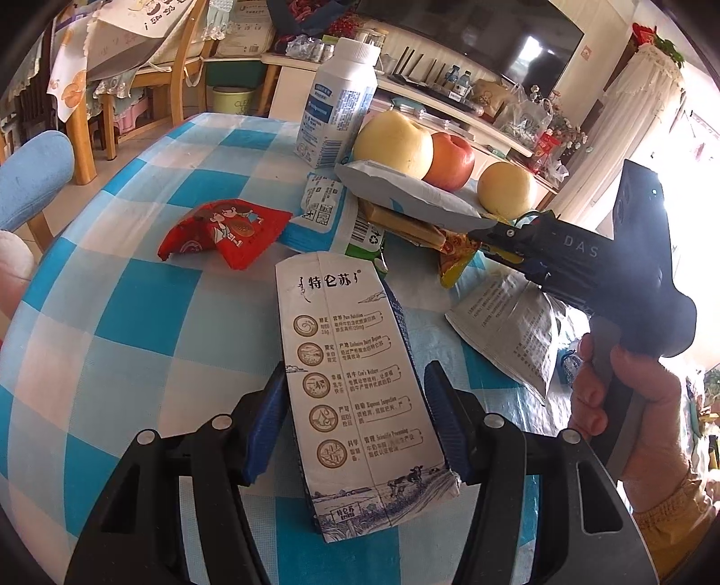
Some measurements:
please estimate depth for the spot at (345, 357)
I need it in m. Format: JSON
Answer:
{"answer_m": 0.11}
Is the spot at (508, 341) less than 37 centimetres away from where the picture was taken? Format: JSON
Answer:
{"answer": true}
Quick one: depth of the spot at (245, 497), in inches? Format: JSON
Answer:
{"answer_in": 3}
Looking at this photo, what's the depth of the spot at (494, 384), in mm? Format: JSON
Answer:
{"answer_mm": 164}
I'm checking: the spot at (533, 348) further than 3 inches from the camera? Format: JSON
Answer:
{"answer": true}
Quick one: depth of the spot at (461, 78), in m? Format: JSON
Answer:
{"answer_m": 1.04}
